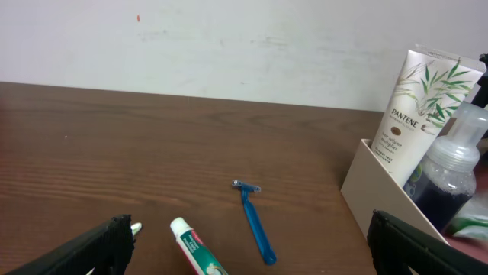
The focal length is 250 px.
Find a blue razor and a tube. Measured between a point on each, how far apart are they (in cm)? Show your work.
Blue razor: at (246, 188), depth ≈ 35.0 cm
Tube: at (439, 76), depth ≈ 23.1 cm
Difference across the image ≈ 22.3 cm
Depth difference = 35.0 - 23.1 = 11.9 cm
Straight-line distance = √(difference across the image² + depth difference²) = √(22.3² + 11.9²) = 25.3 cm
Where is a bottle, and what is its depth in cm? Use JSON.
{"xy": [439, 187], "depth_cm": 25.5}
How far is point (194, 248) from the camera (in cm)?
24.5
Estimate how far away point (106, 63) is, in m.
0.56
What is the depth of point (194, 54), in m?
0.56
